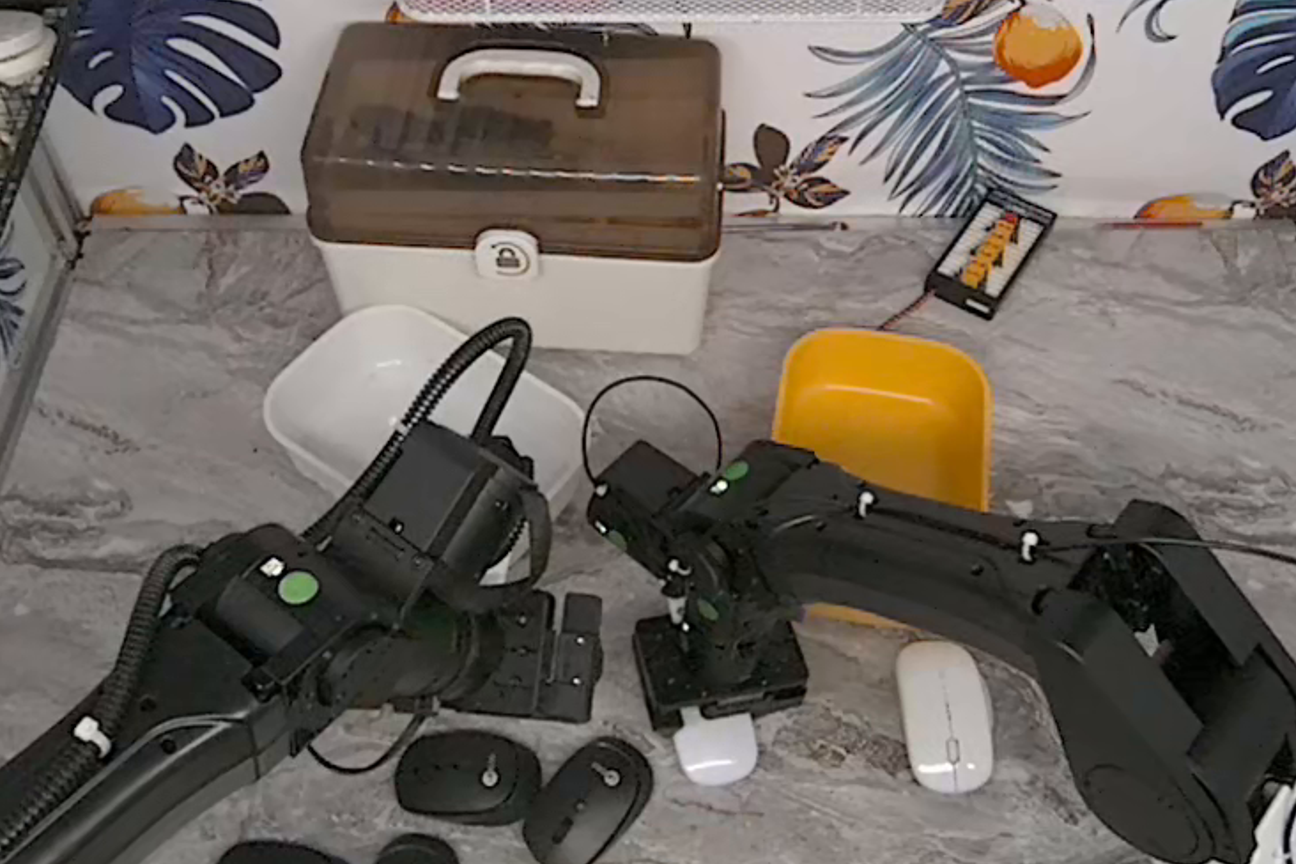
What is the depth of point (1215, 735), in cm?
54.6
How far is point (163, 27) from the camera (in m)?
1.10
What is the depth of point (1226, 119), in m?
1.18
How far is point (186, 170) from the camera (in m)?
1.24
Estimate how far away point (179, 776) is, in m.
0.48
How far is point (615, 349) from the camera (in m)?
1.13
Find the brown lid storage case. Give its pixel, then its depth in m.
(517, 183), 0.984 m
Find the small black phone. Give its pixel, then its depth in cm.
(994, 248), 119.9 cm
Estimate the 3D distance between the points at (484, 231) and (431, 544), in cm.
46.7
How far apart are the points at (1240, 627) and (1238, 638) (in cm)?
0.5
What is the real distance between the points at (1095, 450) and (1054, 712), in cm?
58.3
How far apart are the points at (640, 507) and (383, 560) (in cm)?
22.4
